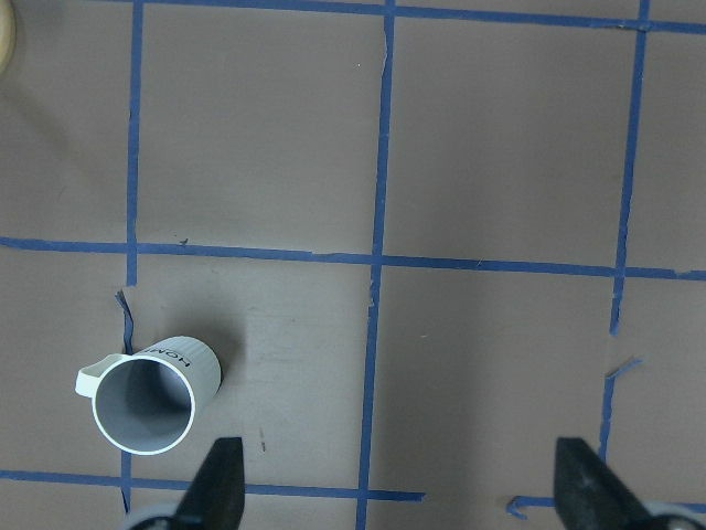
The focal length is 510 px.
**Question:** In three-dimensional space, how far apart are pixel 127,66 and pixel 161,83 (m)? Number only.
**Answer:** 0.036

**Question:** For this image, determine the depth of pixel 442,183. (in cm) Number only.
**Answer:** 49.9

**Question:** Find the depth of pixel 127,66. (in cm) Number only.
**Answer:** 49.0

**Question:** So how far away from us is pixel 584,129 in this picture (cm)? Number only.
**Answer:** 49.7

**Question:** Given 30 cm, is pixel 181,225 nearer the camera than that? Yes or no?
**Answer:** no

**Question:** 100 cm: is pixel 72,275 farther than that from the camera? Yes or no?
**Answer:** no

